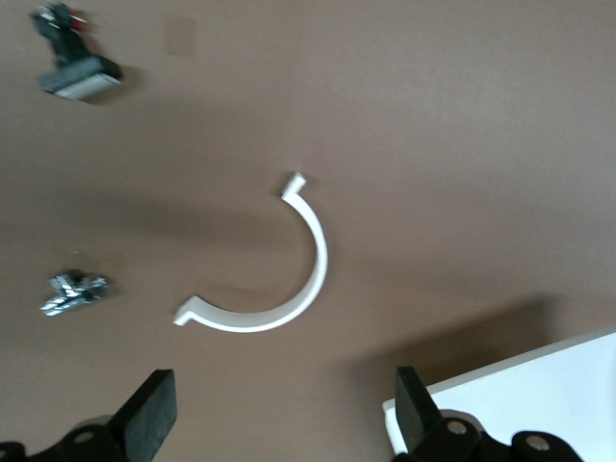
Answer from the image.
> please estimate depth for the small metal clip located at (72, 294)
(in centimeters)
35.3 cm
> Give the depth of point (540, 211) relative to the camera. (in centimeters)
37.8 cm
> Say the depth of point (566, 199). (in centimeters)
37.6 cm
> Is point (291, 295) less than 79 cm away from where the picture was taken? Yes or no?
yes
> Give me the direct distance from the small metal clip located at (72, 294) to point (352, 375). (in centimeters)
30.7 cm
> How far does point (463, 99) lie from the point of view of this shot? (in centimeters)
33.4 cm
